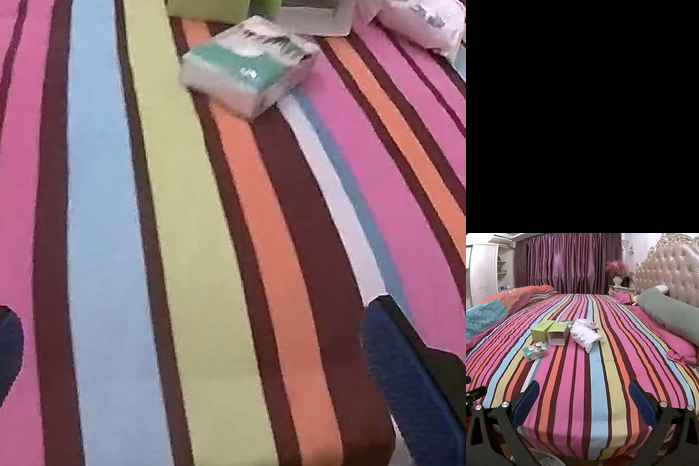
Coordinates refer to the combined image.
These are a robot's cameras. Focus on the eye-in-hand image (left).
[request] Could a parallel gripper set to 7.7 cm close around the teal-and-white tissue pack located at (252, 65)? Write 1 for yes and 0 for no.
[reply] 1
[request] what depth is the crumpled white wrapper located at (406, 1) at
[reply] It's 30.3 cm away.
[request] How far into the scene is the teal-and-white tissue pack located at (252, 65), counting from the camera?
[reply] Somewhere near 25.2 cm.
